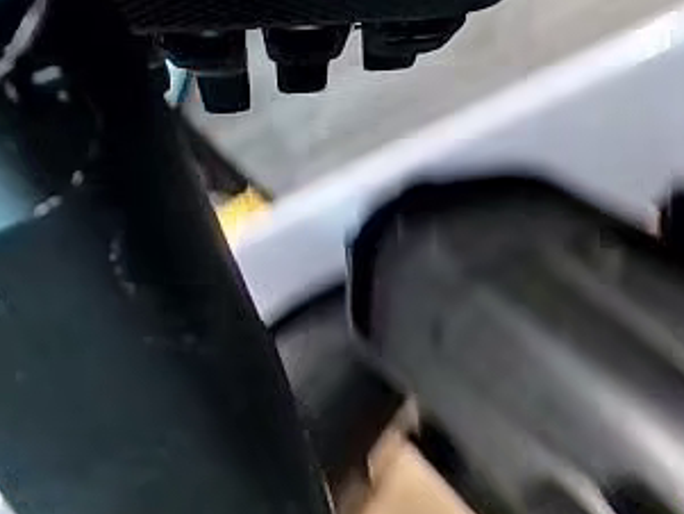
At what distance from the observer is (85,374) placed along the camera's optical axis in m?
0.058

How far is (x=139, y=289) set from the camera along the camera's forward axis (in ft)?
0.189

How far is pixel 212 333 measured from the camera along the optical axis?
66mm

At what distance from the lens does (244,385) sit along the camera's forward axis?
0.230 ft

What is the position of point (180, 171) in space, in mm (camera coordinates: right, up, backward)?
(-15, 8, -62)

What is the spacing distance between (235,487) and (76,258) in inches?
1.27

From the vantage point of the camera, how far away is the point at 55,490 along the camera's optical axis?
0.212ft

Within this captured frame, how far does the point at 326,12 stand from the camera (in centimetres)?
7.2

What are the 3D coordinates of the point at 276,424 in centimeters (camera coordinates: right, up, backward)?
(-0.7, -1.8, -7.6)

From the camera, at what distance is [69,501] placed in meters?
0.066

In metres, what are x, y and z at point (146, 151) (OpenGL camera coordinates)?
(-0.017, 0.009, -0.057)

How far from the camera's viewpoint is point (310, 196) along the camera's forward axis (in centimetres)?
42.0

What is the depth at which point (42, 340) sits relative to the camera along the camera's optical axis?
0.055 metres
